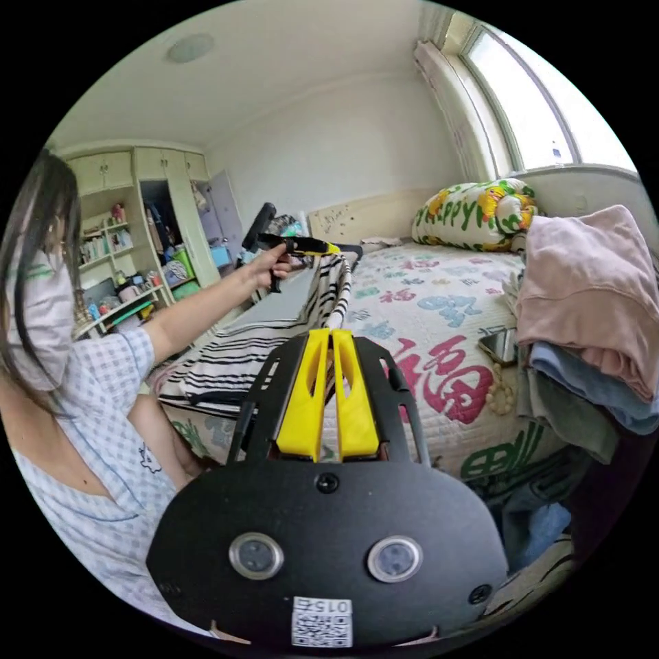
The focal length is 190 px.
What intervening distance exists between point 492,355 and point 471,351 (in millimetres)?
42

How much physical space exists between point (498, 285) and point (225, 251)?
11.176 ft

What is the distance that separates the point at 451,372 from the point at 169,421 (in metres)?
0.692

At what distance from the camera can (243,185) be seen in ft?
7.233

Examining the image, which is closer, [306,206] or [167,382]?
[167,382]

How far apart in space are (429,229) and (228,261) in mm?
2934

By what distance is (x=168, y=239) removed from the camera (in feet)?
5.990

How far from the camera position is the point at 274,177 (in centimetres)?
209.0

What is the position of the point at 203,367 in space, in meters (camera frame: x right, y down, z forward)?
(-0.342, 0.090, 0.453)

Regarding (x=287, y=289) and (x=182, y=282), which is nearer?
(x=287, y=289)

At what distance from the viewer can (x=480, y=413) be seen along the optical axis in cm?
19.1

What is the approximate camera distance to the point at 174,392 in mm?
386

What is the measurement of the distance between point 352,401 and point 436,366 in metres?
0.274

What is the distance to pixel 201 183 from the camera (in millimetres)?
2095

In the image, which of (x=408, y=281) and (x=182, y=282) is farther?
(x=182, y=282)

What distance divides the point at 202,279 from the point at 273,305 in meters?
2.153

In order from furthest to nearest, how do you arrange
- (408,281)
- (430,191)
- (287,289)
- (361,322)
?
(430,191) > (287,289) > (408,281) > (361,322)

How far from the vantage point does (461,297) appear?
47.0 centimetres

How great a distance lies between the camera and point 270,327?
1.849 ft

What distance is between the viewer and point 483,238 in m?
0.848

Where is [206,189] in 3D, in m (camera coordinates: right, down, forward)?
(-2.024, -2.372, 2.238)

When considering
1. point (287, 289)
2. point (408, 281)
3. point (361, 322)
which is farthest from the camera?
point (287, 289)

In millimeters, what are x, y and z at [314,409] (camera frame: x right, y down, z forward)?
(-6, 29, 72)
